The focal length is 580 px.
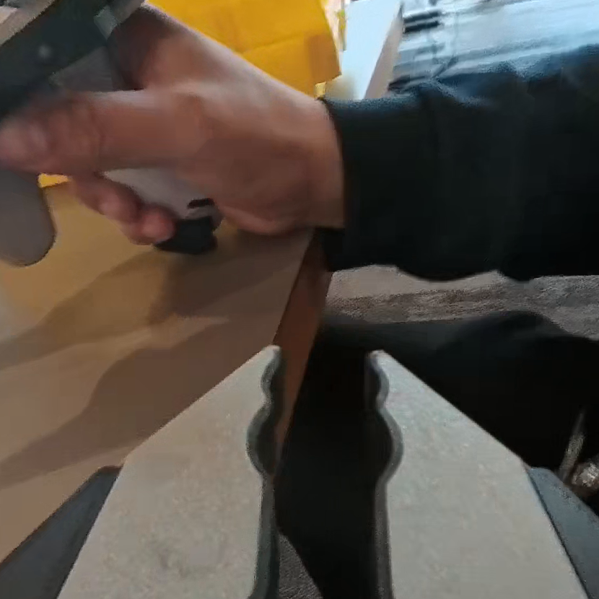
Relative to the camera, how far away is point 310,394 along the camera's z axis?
285mm

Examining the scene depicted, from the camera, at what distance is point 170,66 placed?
22.9cm

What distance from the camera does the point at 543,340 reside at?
0.316 metres

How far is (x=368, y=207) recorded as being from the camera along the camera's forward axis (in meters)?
0.255

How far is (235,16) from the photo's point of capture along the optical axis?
351 millimetres

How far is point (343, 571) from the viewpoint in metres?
0.208

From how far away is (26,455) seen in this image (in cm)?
19.2

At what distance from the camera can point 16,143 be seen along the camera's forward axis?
18.7cm

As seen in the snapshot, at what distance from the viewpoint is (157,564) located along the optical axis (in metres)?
0.073
